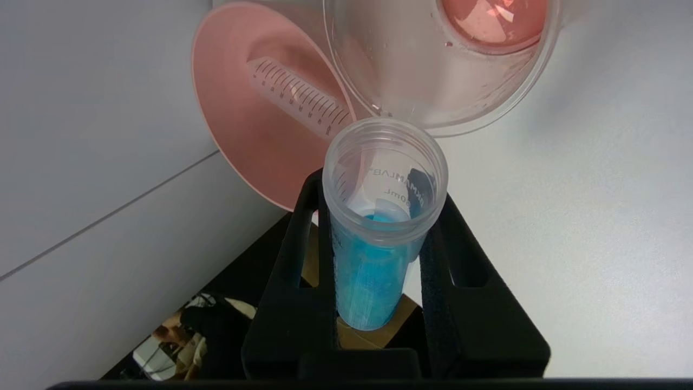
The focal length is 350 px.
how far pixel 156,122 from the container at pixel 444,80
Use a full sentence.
The Euclidean distance from pixel 156,122 to the container at pixel 444,80 measures 27.2cm.
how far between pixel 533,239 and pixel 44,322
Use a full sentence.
The vector from pixel 533,239 to pixel 44,322 has a length of 48.6cm.
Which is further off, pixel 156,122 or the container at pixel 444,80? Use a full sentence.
Between pixel 156,122 and the container at pixel 444,80, the object deeper in the scene is pixel 156,122.
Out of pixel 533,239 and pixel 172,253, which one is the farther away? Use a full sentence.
Seen from the camera, of pixel 533,239 and pixel 172,253 the further one is pixel 172,253.
